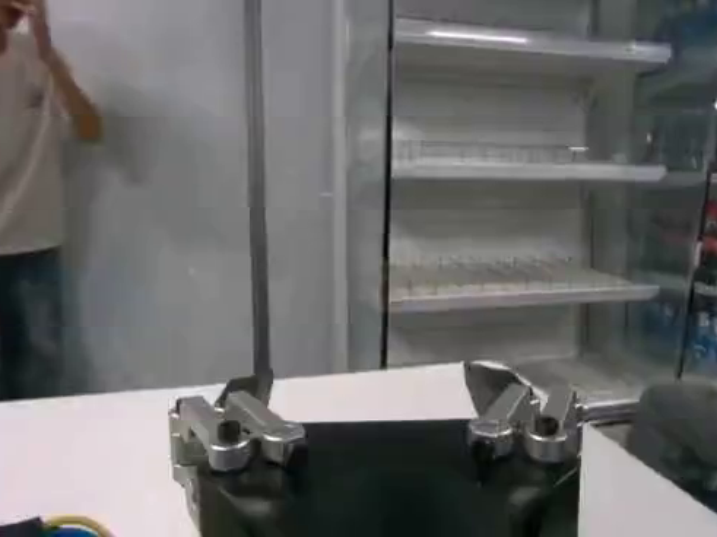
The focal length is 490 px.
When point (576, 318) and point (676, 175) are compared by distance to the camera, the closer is point (676, 175).
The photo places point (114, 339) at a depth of 1.80 m.
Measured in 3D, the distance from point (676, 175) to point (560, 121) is 0.45 m.
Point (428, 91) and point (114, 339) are 1.46 m apart.
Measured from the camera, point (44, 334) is 1.64 m away.
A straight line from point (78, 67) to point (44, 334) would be 0.92 m long.
